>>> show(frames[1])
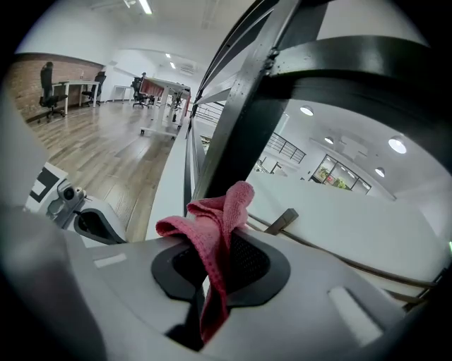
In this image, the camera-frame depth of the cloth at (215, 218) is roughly 10 centimetres.
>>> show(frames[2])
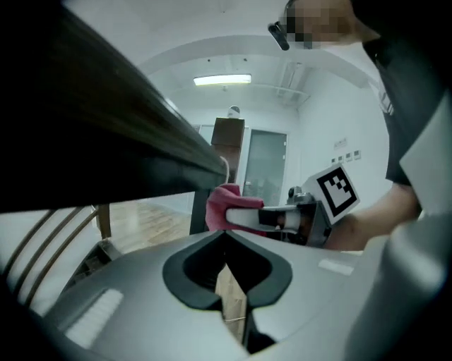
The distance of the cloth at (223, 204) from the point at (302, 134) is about 256 centimetres.
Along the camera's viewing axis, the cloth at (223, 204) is 15 centimetres out.
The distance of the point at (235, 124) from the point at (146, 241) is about 154 centimetres.
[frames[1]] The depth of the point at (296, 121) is 435 centimetres.
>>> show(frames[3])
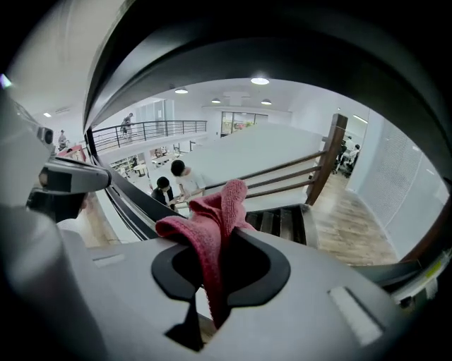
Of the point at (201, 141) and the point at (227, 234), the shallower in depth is the point at (227, 234).
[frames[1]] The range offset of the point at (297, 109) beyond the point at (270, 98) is 367 centimetres.
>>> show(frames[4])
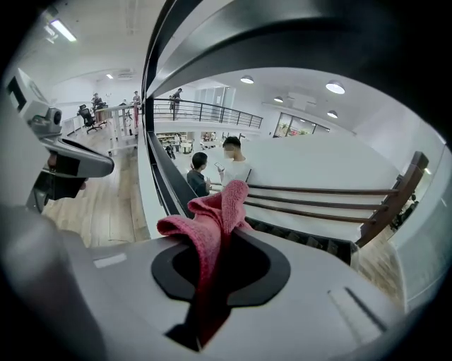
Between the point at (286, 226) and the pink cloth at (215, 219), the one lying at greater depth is the point at (286, 226).
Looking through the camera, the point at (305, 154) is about 104 centimetres away.
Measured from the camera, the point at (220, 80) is 377 centimetres away.
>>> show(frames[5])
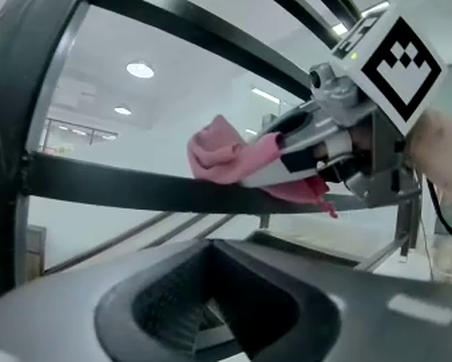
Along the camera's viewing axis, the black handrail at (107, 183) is 13 centimetres out.
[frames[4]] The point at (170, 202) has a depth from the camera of 32 centimetres.
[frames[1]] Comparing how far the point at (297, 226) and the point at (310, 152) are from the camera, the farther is the point at (310, 152).
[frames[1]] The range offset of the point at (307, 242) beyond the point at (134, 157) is 19 centimetres.
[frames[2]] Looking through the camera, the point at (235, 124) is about 43 centimetres away.
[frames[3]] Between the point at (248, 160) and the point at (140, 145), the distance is 437 centimetres.
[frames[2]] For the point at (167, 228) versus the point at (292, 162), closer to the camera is the point at (167, 228).
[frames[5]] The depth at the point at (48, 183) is 11 centimetres.
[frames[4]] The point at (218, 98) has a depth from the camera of 542 centimetres.
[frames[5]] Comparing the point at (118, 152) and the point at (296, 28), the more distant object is the point at (296, 28).
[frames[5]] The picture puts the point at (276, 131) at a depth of 20 centimetres.
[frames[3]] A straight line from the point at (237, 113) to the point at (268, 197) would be 664 centimetres long.
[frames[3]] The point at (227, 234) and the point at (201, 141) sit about 836 centimetres from each other.
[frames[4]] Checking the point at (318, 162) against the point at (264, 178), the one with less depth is the point at (318, 162).
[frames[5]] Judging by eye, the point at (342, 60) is 12 centimetres from the camera.
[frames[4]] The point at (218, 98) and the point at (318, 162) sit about 647 centimetres from each other.
